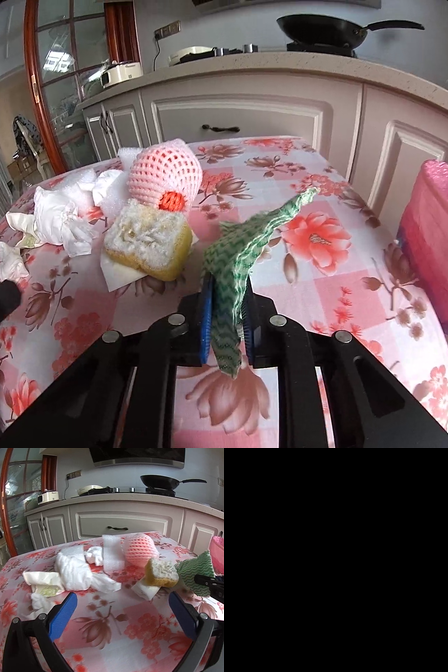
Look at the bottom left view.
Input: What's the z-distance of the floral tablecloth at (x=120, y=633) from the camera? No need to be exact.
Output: 0.14 m
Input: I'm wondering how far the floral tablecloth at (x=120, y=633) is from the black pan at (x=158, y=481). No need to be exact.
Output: 0.81 m
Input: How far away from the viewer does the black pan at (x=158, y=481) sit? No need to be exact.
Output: 0.56 m
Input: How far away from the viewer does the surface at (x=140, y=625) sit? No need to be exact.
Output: 0.15 m
